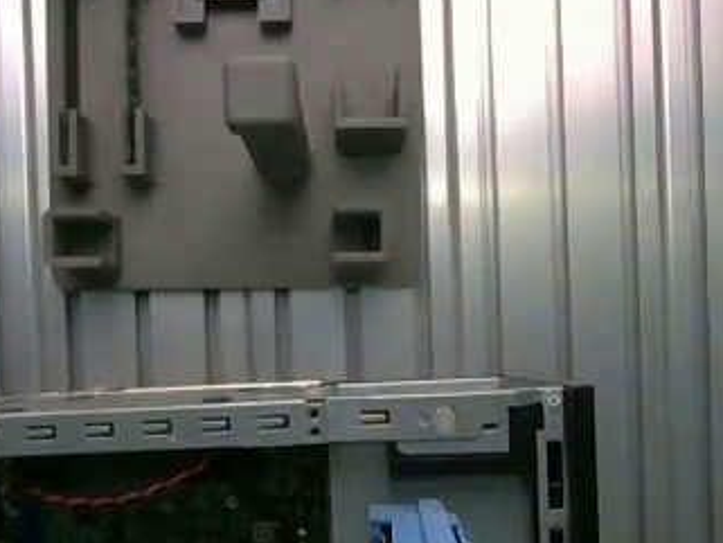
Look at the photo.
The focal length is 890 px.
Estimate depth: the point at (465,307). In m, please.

About 0.506 metres from the camera.

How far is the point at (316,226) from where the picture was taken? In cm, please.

The camera is 50.4 centimetres from the point at (316,226).

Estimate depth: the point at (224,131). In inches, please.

It's 20.0 inches away.

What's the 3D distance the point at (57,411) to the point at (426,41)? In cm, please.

Around 29.9 centimetres, point to point.

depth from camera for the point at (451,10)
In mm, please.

Approximately 522 millimetres.

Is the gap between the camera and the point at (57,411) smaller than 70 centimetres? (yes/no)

yes

